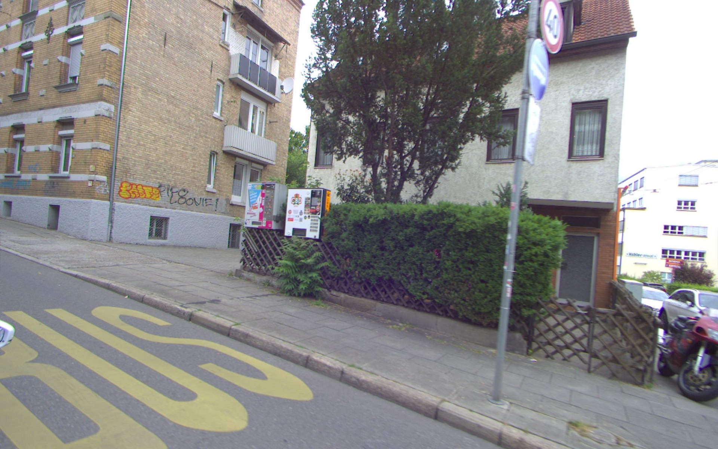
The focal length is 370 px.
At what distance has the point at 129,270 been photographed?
8350 mm

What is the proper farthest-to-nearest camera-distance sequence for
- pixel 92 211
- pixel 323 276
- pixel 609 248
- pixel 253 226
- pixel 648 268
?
pixel 648 268, pixel 92 211, pixel 609 248, pixel 253 226, pixel 323 276

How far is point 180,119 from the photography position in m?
15.2

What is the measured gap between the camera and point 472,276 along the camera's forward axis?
5.86 metres

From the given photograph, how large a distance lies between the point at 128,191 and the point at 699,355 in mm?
15899

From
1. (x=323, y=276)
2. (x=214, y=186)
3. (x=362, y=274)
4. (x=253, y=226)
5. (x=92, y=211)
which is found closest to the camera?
(x=362, y=274)

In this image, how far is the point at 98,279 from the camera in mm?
7074

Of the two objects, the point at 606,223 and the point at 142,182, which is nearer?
the point at 606,223

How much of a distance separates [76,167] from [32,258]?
5806 millimetres

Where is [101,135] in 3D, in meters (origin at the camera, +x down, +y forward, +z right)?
(-3.25, 12.58, -8.83)

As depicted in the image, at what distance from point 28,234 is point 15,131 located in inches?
265

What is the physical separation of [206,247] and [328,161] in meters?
6.84

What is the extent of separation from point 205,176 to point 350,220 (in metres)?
11.7

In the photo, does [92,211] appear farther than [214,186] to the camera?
No

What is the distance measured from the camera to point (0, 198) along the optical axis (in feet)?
50.4

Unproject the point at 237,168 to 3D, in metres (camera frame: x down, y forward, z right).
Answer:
(-3.53, 20.57, -6.85)

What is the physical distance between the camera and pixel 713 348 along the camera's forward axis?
483 cm

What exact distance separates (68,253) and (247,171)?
9954 mm

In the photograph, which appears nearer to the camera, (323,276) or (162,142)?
(323,276)

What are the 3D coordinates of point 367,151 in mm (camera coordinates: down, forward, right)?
(-2149, 9936, 174)

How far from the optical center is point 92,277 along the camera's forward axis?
7164 mm

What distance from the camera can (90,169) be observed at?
1265 centimetres

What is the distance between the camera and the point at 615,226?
31.7ft
